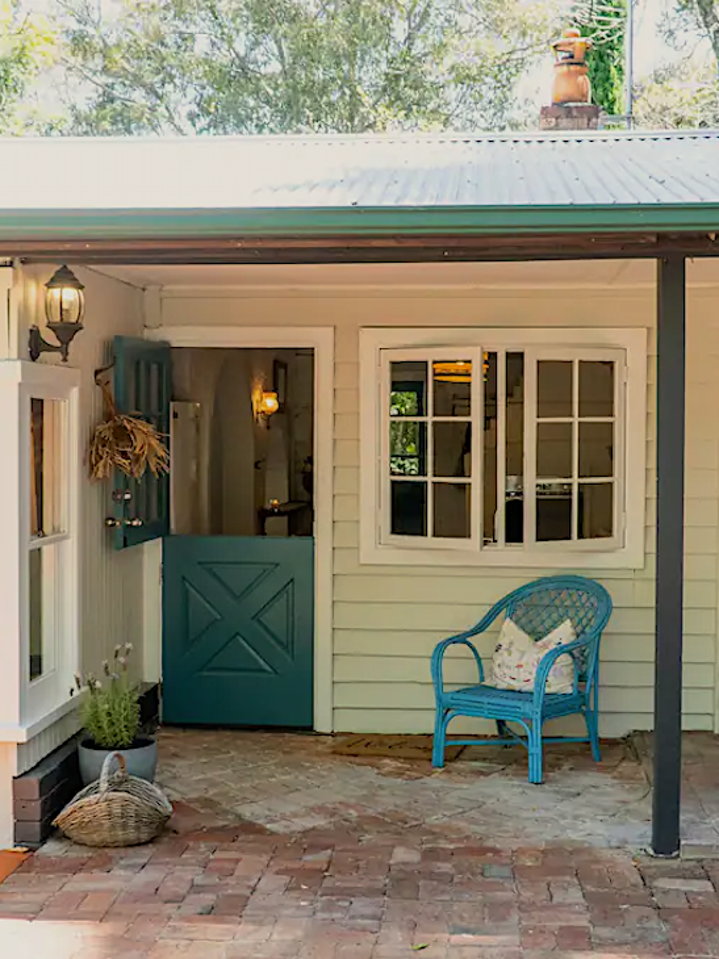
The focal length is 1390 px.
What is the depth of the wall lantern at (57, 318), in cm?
519.9
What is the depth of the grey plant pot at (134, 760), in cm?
539.1
